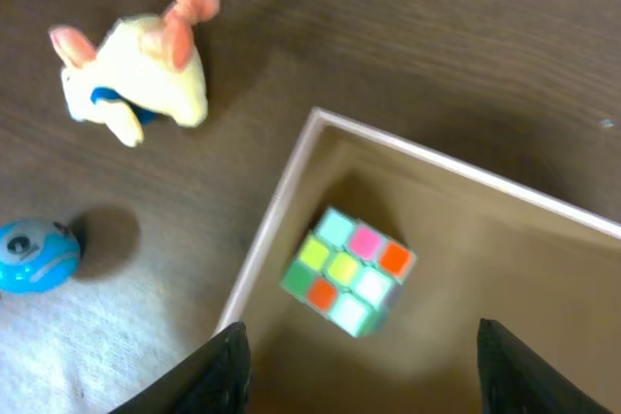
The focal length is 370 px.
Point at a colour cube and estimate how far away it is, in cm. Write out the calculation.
Pixel: (352, 265)
Opposite edges: (323, 314), (373, 229)
Apparent span = sqrt((373 - 323)^2 + (314 - 229)^2) = 99 px
True span: about 5.6 cm
Distance from the camera = focal length * true span / apparent span = 370 * 5.6 / 99 = 20.9 cm
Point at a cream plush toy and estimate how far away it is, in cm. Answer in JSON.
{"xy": [135, 79], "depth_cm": 26.0}
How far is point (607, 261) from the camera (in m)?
0.241
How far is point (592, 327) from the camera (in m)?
0.240
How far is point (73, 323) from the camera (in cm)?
31.6
